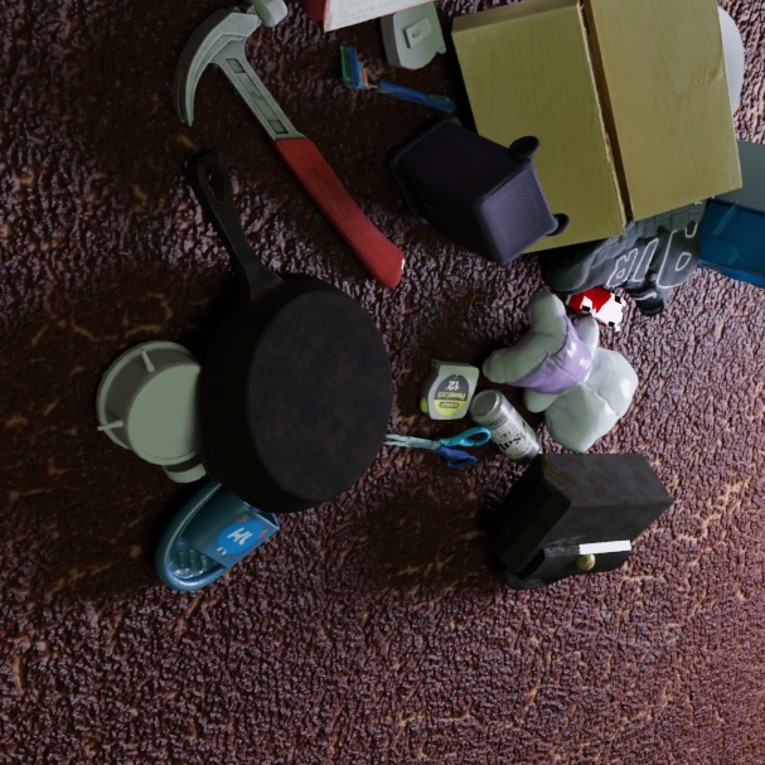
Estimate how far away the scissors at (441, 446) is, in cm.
127.0
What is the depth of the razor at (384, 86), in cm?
108.7
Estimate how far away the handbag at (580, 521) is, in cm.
138.7
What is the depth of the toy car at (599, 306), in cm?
134.8
